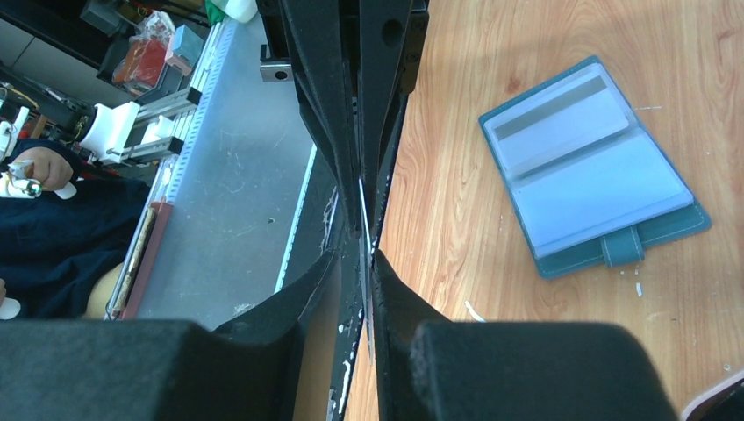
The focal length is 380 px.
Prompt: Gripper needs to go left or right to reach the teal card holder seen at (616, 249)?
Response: Easy: right.

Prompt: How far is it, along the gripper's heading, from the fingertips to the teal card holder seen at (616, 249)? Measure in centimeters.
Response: About 5.5 cm.

